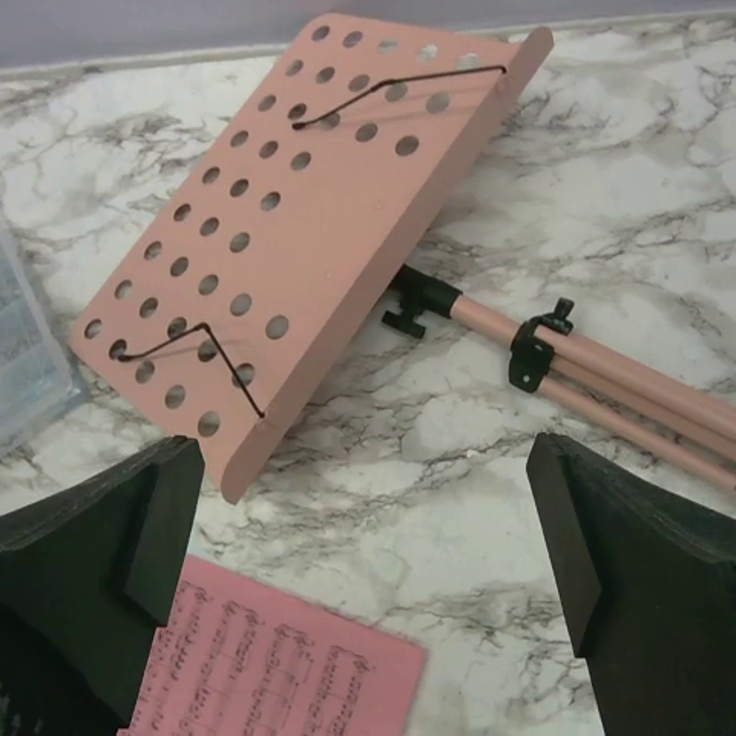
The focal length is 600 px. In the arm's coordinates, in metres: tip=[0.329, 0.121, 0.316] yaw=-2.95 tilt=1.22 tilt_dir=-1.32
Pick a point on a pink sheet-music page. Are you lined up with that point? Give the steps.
Pink sheet-music page: pixel (249, 660)
Where the gripper would land if lowered vertically: (456, 540)
Offset right in the picture ≈ -0.151 m
Offset up in the picture ≈ -0.080 m
Picture right, in the arm's axes = (cos(yaw), sin(yaw)) = (cos(-2.95), sin(-2.95)) = (-0.982, -0.190)
Picture up, in the arm's axes = (-sin(yaw), cos(yaw)) = (0.190, -0.982)
Move = offset right × picture right + offset up × picture up = -0.151 × (-0.982, -0.190) + (-0.080) × (0.190, -0.982) = (0.133, 0.107) m
Target = tip + move = (0.329, 0.121) + (0.133, 0.107) = (0.462, 0.228) m
Distance to move = √(0.133² + 0.107²) = 0.171 m
Lined up (within 0.02 m)? 0.171 ≥ 0.02, so no
